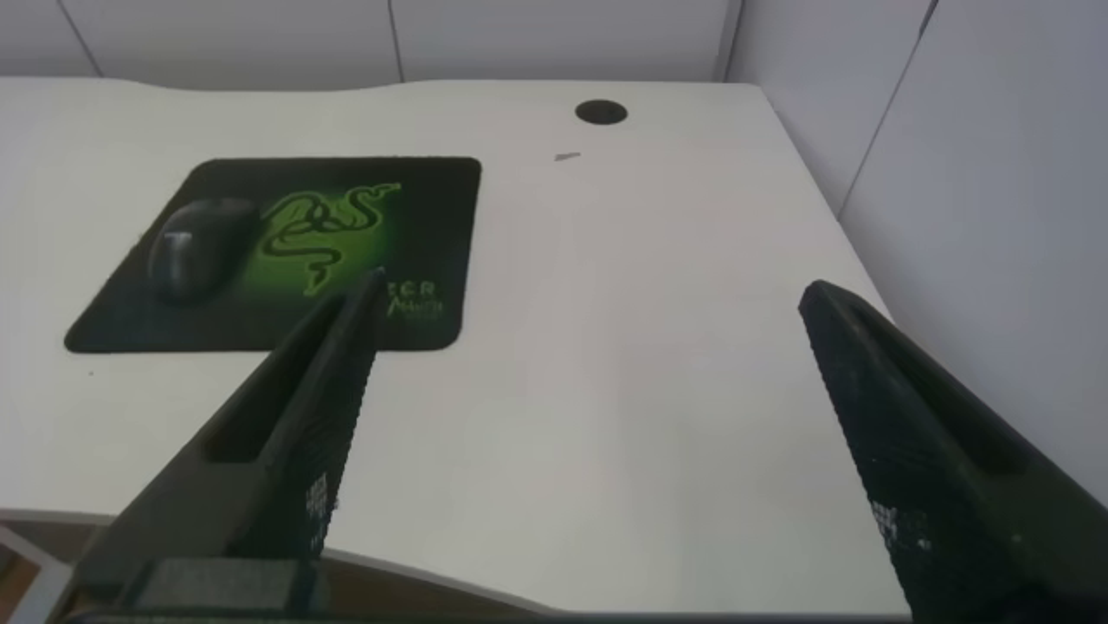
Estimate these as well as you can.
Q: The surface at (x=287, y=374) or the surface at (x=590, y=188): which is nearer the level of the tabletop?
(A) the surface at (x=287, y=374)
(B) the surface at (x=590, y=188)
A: (B) the surface at (x=590, y=188)
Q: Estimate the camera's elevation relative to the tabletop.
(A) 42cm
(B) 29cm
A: (B) 29cm
